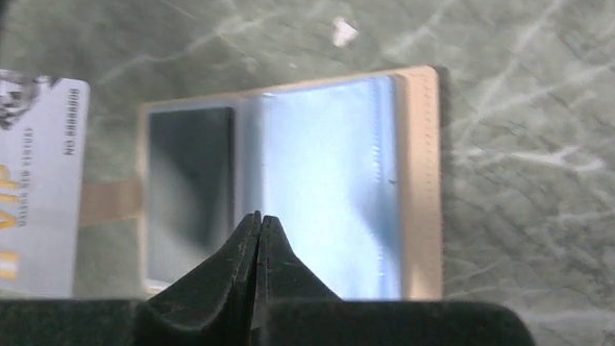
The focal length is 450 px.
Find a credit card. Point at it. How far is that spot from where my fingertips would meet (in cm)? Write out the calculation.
Where the fingertips would meet: pixel (260, 224), depth ≈ 14.9 cm
Credit card: pixel (17, 113), depth ≈ 16.5 cm
Forward = object depth − fingertip depth = 16.5 − 14.9 = 1.6 cm
Right of the fingertips ≈ -9.0 cm
Down from the fingertips ≈ -3.9 cm
Straight-line distance = √(forward² + right² + down²) = √(1.6² + (-9.0)² + (-3.9)²) = 9.9 cm
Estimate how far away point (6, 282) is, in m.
0.18
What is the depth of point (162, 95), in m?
0.25
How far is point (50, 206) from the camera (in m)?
0.17
